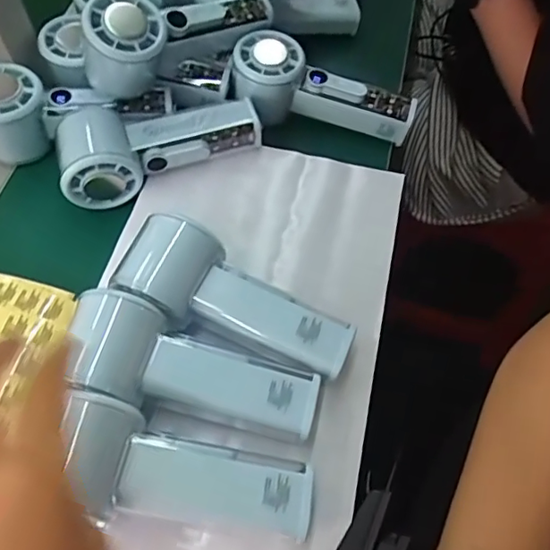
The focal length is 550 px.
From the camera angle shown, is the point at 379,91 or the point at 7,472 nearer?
the point at 7,472

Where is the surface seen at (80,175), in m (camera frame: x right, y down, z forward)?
(-0.140, -0.072, 0.394)

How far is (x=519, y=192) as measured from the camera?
0.684m

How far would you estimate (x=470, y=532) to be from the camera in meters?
0.288

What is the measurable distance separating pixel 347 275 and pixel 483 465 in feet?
0.522

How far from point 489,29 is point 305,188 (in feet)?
0.902

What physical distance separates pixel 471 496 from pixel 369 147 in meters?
0.291

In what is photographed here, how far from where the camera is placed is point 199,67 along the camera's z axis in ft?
1.494

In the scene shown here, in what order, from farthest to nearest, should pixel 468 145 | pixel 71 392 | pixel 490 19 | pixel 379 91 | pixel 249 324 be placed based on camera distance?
pixel 468 145, pixel 490 19, pixel 379 91, pixel 249 324, pixel 71 392

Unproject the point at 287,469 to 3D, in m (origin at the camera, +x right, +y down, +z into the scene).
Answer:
(0.007, 0.107, 0.308)

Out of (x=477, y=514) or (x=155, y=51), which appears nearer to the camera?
(x=477, y=514)

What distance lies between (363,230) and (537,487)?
0.210 m

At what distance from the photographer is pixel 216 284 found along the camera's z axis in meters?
0.349

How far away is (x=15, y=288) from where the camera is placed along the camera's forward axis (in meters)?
0.386

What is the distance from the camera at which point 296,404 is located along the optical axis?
32.4cm

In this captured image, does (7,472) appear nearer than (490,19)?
Yes

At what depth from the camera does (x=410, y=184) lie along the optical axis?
0.769 metres

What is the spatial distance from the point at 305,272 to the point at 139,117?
7.10 inches

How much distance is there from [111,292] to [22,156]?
0.195 meters

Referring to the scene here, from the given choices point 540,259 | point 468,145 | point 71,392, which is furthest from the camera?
point 540,259

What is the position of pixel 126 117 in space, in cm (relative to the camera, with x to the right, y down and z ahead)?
(-11.7, -12.4, 43.0)

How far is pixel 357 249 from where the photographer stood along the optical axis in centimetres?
41.7

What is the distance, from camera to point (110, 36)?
37.5cm
